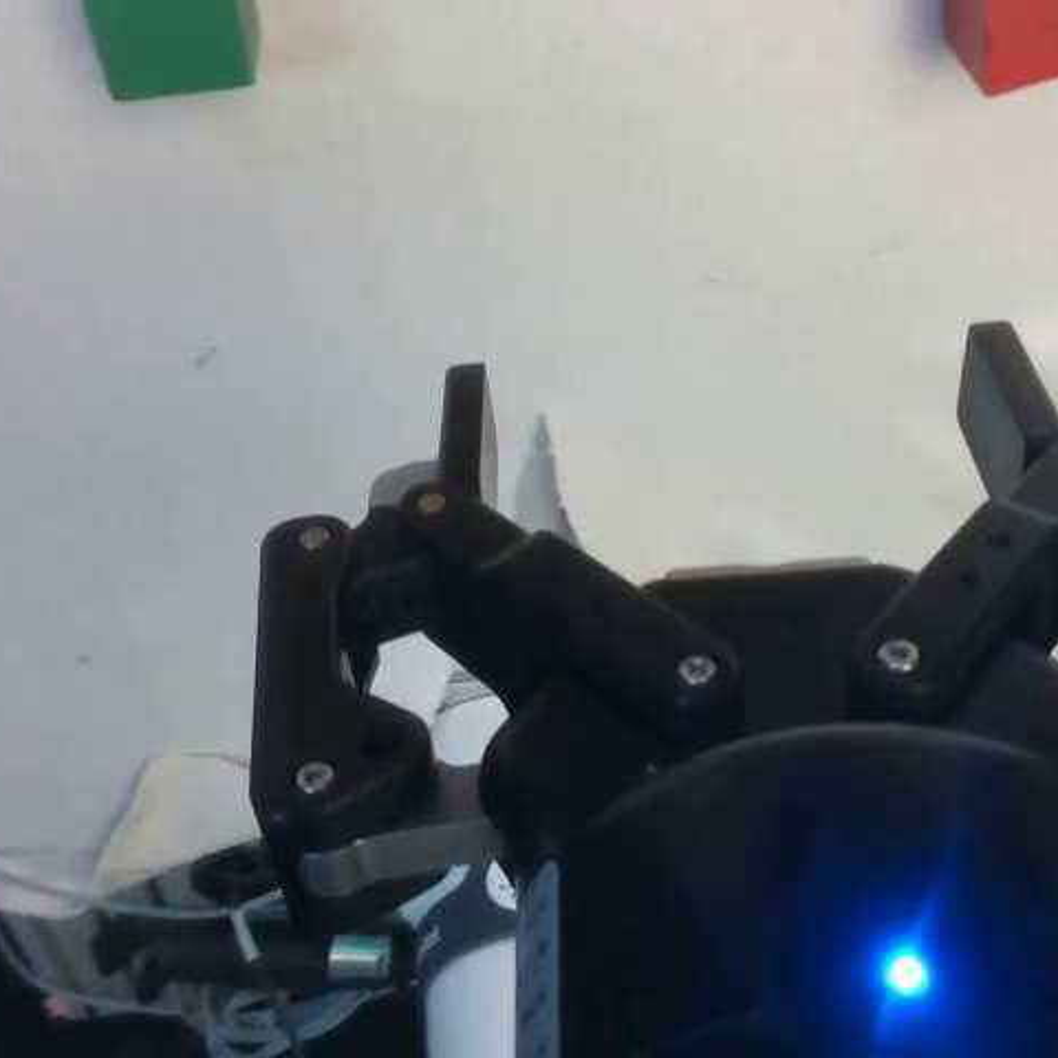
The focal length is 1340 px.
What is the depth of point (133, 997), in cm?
98.8
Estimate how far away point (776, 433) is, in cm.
65.0
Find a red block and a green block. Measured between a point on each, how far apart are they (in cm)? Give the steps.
Red block: at (1030, 38), depth ≈ 46.9 cm
Green block: at (170, 47), depth ≈ 44.2 cm
Offset in the image plane ≈ 29.1 cm
Depth offset = 46.9 - 44.2 = 2.7 cm
Total distance = √(offset in the image plane² + depth offset²) = √(29.1² + 2.7²) = 29.2 cm
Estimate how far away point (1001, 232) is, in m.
0.582
